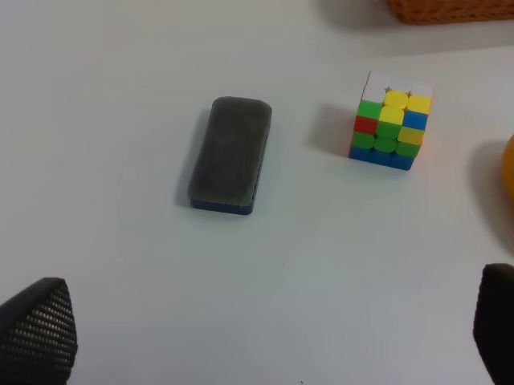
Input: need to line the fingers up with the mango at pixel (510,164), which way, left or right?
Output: right
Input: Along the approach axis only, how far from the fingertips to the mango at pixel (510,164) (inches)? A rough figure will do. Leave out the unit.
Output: 7
